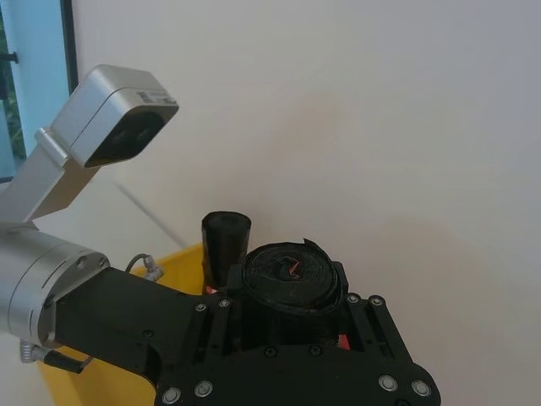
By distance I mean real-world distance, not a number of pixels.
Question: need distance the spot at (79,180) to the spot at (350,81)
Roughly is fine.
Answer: 23 cm

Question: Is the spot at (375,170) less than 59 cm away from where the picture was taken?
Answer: yes

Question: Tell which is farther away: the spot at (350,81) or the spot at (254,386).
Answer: the spot at (350,81)

